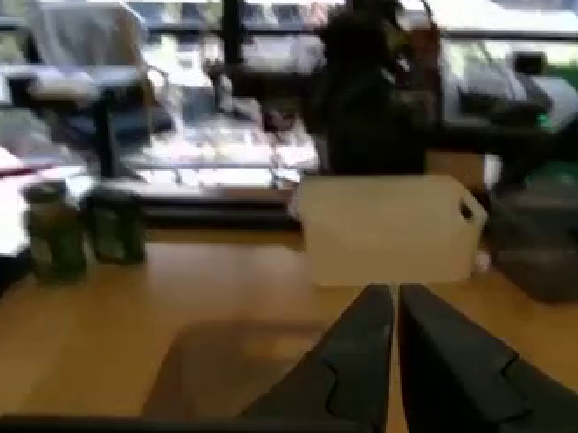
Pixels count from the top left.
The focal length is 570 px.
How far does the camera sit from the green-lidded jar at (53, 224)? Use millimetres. 580 millimetres
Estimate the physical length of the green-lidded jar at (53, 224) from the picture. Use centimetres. 10.8 centimetres
